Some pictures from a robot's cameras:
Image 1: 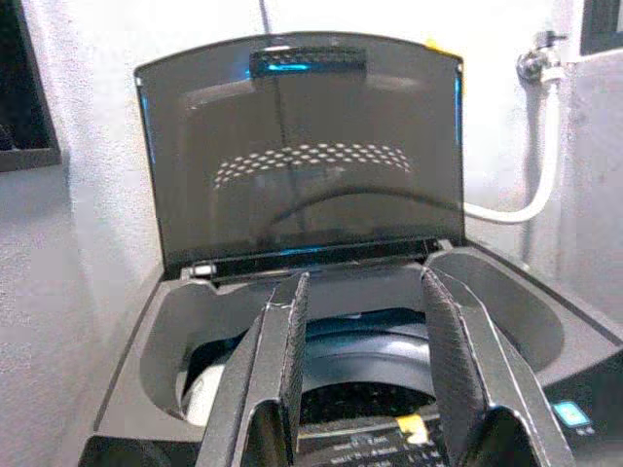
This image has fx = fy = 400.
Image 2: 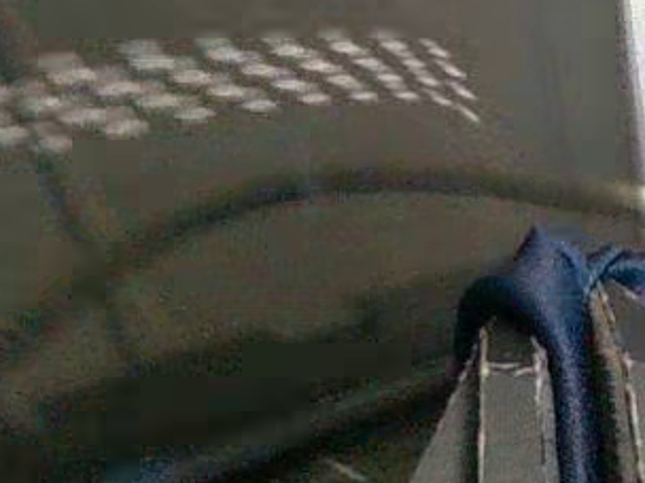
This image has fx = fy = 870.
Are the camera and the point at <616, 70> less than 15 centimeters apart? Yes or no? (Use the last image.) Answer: No
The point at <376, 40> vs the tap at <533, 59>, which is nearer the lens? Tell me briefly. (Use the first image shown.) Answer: The point at <376, 40> is the nearer one.
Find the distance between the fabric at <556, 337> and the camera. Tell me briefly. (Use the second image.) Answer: Roughly 8.4 centimeters.
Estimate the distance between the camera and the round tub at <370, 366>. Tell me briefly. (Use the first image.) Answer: Depth: 56.6 centimeters.
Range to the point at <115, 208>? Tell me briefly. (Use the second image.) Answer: About 29.3 centimeters.
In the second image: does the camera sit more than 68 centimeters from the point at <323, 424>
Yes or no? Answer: No
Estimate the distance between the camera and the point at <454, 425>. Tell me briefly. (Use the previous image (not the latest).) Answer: About 7.8 centimeters from the camera.
